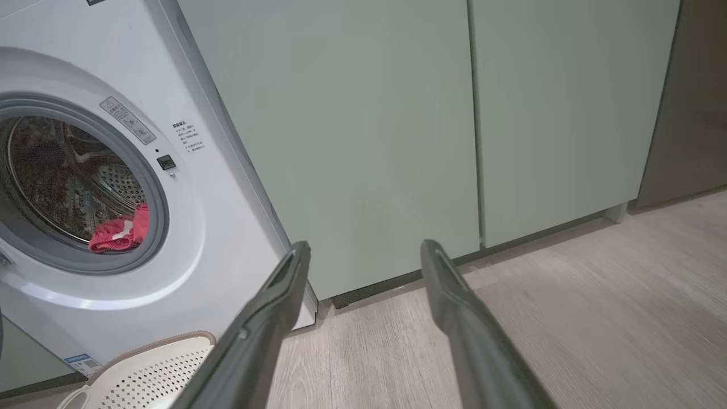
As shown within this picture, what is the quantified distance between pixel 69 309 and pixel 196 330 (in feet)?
0.882

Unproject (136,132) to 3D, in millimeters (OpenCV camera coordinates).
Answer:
(-385, -163, 454)

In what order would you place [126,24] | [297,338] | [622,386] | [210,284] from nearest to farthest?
[126,24] → [622,386] → [210,284] → [297,338]

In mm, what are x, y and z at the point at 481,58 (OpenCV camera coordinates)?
(208, -303, 488)

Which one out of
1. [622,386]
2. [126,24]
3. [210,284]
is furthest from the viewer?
[210,284]

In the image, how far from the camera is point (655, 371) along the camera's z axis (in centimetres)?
46.2

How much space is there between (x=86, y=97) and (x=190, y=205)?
0.227m

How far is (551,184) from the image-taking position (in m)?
0.650

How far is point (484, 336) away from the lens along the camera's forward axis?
0.231 ft

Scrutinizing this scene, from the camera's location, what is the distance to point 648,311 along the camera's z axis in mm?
553

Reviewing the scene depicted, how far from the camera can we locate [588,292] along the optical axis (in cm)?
63.1

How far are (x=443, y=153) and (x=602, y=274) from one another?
502 millimetres

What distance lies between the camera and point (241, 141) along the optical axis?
49.8 cm

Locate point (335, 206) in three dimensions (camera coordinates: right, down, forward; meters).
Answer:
(-0.062, -0.046, 0.579)

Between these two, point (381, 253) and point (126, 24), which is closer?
point (126, 24)

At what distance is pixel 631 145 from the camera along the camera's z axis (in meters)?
0.633

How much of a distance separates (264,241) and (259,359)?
21.26 inches

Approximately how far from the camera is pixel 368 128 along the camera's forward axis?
0.514 meters

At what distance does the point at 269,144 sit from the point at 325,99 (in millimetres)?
126

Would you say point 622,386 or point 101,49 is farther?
point 622,386

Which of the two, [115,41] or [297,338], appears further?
[297,338]

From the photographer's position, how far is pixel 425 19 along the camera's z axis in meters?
0.443

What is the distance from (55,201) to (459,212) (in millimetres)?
929
